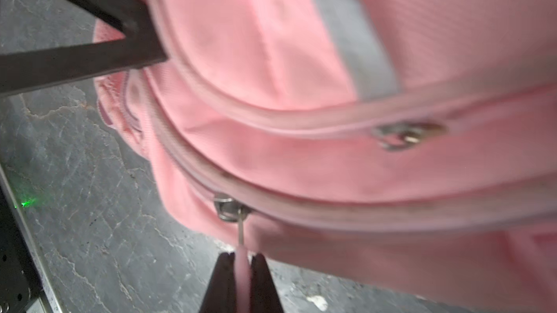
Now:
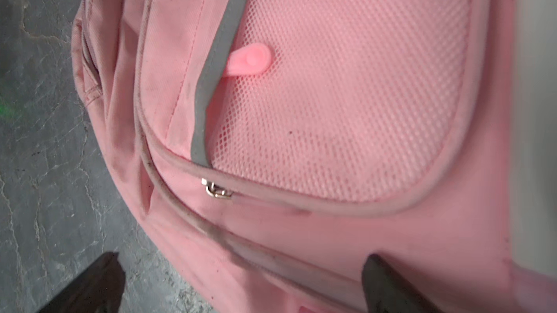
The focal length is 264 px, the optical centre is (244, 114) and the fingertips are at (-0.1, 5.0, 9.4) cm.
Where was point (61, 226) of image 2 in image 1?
[147, 276]
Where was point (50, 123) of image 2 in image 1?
[95, 187]
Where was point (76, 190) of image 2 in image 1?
[147, 236]
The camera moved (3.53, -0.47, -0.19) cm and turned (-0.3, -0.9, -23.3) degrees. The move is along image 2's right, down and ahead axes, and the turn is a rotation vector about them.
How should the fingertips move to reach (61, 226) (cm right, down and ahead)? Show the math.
In image 1: (147, 276)
Lens distortion: small, but non-square pixels can throw off triangulation
Depth by eye ≈ 22.4 cm
Right of the camera ≈ -15.5 cm
Down from the camera ≈ 8.9 cm
From the fingertips = (right, down, depth) − fingertips = (-15.5, 8.9, 22.4) − (-0.1, 5.0, 9.4) = (-15.4, 3.9, 13.0) cm
Between the fingers? no
